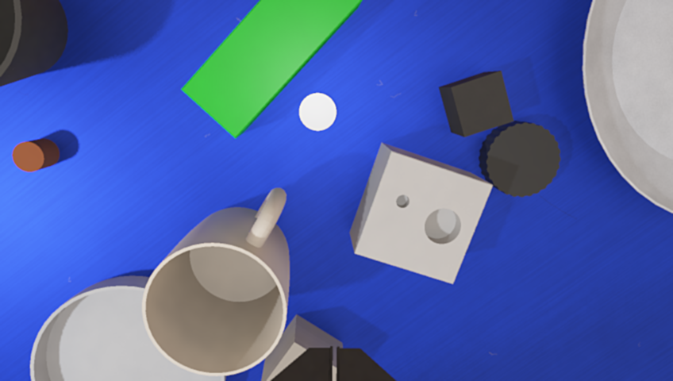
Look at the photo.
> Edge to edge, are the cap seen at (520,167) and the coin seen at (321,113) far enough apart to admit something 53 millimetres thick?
Yes
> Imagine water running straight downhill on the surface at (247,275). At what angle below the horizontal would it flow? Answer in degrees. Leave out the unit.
0
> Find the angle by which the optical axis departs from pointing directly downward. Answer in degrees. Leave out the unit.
12
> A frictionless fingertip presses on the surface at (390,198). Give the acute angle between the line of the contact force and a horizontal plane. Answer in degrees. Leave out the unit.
90
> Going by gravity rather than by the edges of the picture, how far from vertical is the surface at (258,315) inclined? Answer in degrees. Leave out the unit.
2
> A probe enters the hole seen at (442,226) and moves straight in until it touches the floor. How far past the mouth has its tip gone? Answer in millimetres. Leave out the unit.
12
